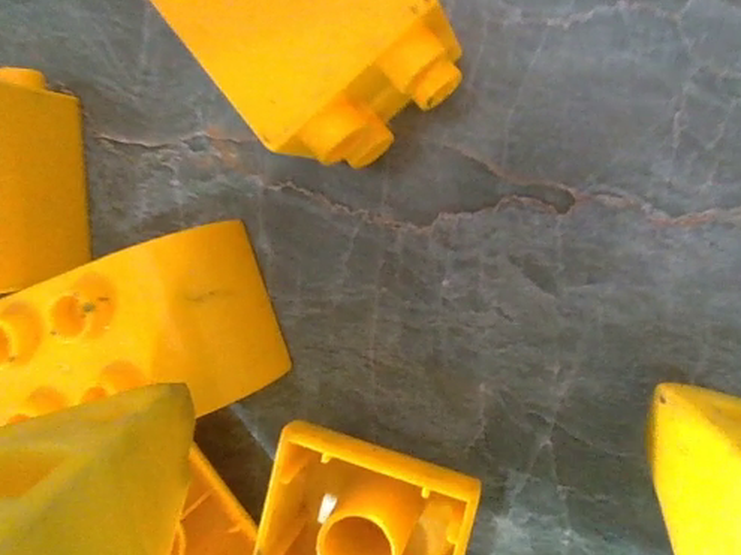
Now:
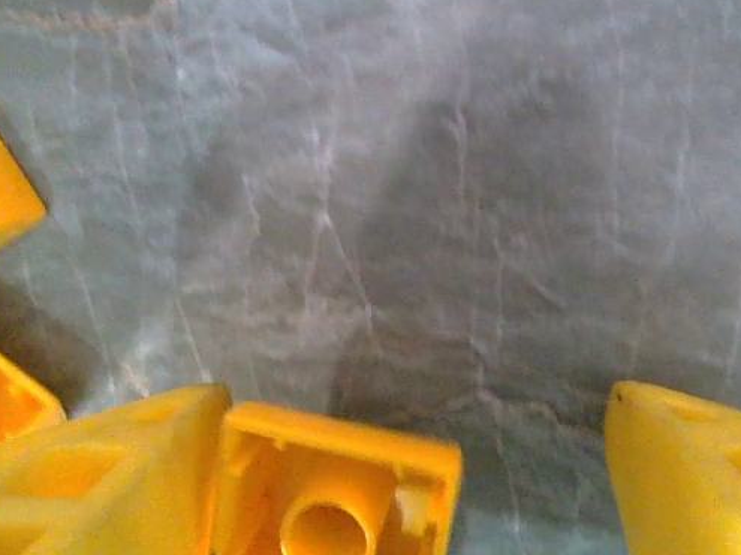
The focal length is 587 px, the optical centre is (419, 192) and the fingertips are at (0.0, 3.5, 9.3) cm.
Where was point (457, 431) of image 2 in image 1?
out of view
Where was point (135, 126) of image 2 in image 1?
[392, 316]
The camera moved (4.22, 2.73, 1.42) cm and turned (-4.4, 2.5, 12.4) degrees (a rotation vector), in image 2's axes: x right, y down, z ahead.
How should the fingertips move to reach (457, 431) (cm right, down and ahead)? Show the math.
Same point in image 1: out of view, so can't triangulate
Depth ≈ 9.7 cm
Right of the camera = (x − centre x) × depth ÷ focal length = (457 − 419) × 9.7 ÷ 587 = 0.6 cm
Down from the camera = (y − centre y) × depth ÷ focal length = (431 − 192) × 9.7 ÷ 587 = 3.9 cm
Offset = (right, down, depth) − fingertips = (0.6, 3.9, 9.7) − (0.0, 3.5, 9.3) = (0.6, 0.4, 0.4) cm
Is that point where the fingertips would close? yes
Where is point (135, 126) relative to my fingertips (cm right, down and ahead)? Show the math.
Same point in image 1: (392, 316)
Lens distortion: small
Without the rotation = (392, 316) rotated by (4.4, -2.5, -12.4) degrees = (389, 276)
Parallax in x = 389 − 135 = 254 px
Pixels from centre = 389 − 419 = -30 px
Depth = (focal length × move right − pixels from centre × move ahead) ÷ parallax = (587 × 4.22 − (-30) × 1.42) ÷ 254 = (2477.14 − (-42.6)) ÷ 254 = 2519.74 ÷ 254 = 9.9 cm
Right of the camera = (x − centre x) × depth ÷ focal length = (135 − 419) × 9.9 ÷ 587 = -4.8 cm
Down from the camera = (y − centre y) × depth ÷ focal length = (126 − 192) × 9.9 ÷ 587 = -1.1 cm
Offset = (right, down, depth) − fingertips = (-4.8, -1.1, 9.9) − (0.0, 3.5, 9.3) = (-4.8, -4.6, 0.6) cm
Is that point where the fingertips would close? no
